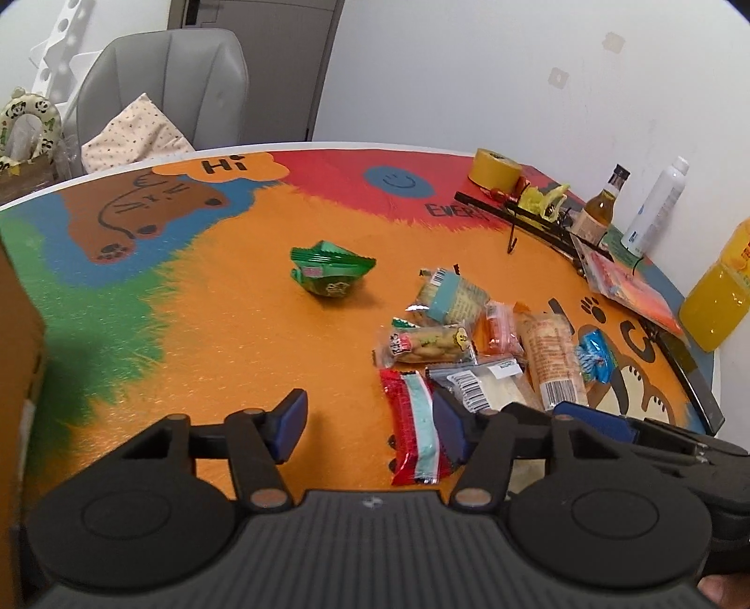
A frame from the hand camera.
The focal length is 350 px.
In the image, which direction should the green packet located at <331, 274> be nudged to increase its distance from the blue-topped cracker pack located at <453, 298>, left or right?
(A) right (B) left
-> B
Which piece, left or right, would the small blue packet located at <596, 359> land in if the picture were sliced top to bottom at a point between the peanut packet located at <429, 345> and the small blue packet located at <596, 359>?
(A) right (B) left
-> A
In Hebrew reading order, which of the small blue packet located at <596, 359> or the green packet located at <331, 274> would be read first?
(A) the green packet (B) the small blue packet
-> B
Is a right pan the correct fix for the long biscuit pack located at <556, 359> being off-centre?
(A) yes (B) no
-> A
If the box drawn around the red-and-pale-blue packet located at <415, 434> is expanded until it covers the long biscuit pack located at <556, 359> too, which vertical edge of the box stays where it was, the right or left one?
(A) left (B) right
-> A
